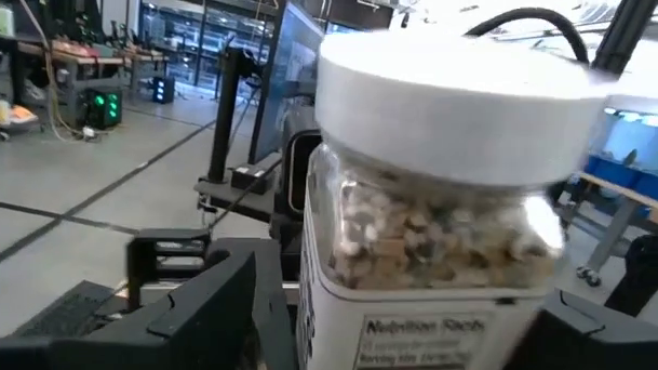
1. What is the full left/right, up/down, forward/back move of the jaws toward the white lid at [453, 93]? (in centimetres)
1.0 right, then 5.2 up, then 4.4 back
